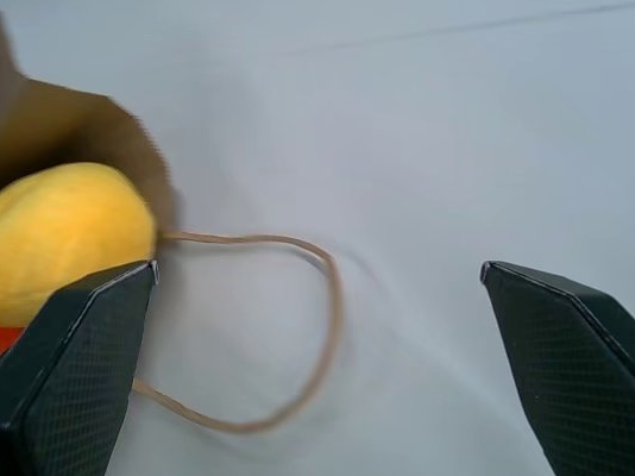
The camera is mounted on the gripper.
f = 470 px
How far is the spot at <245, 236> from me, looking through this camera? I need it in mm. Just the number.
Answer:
214
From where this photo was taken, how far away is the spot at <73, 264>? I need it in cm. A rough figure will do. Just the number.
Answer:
16
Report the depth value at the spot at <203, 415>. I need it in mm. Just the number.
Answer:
172
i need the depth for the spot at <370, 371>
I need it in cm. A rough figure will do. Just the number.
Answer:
16
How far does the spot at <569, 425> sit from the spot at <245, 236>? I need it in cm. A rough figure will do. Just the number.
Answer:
16
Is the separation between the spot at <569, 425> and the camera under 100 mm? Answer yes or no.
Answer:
Yes
